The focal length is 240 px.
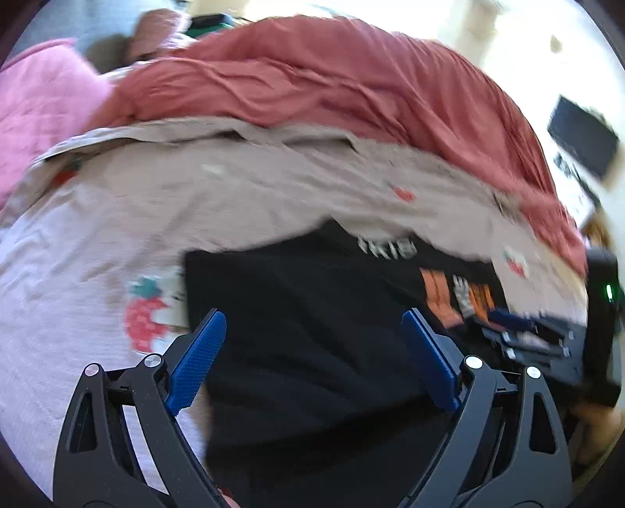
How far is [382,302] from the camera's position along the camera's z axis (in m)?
0.202

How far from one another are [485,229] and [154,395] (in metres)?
0.582

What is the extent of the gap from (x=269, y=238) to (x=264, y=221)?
0.084ft

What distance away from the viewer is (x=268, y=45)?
1.288ft

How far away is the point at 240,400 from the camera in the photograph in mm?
122

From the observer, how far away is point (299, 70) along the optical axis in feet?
1.378

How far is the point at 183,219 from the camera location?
0.232 m

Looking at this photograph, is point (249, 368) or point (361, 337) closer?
point (249, 368)

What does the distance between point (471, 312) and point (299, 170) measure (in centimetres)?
31.2

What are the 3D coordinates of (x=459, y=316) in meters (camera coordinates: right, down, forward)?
(0.162, 0.074, 0.222)

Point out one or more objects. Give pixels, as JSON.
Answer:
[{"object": "dark screen", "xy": [582, 141]}]

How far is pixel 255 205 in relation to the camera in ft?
0.911

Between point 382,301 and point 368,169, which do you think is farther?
point 368,169

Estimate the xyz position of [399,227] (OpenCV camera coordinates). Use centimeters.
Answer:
(12.3, -3.2, 32.5)

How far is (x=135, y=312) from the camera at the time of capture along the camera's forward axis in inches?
6.00

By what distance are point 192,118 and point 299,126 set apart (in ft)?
0.665

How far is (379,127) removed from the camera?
0.545 metres

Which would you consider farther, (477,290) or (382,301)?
(477,290)
